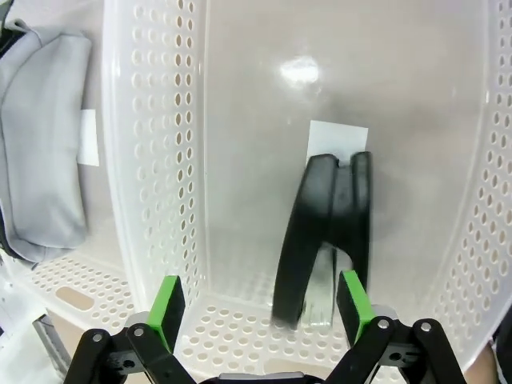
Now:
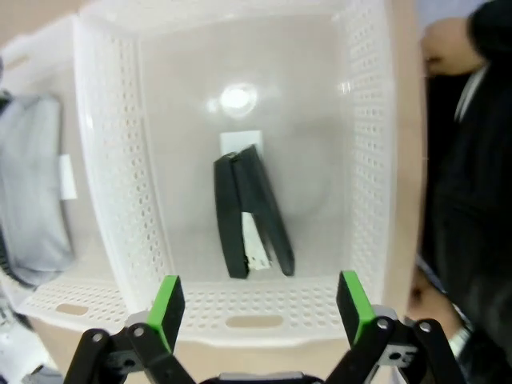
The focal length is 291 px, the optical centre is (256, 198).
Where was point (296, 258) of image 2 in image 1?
hidden
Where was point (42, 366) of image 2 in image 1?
[45, 317]
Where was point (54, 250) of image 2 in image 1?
[63, 224]
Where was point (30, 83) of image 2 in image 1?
[59, 14]
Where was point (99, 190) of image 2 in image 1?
[119, 176]
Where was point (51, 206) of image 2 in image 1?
[66, 170]
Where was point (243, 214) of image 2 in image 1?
[324, 243]
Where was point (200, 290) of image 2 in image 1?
[237, 311]
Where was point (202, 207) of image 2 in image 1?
[262, 212]
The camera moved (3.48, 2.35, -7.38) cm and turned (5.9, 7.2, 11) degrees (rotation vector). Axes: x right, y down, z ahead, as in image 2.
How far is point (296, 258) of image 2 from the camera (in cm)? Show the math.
Match in image 1: hidden, so can't triangulate
Estimated depth: about 27.9 cm
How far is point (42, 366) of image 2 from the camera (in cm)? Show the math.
Match in image 1: (45, 317)
Lens distortion: too large to triangulate
Estimated depth: about 59.7 cm
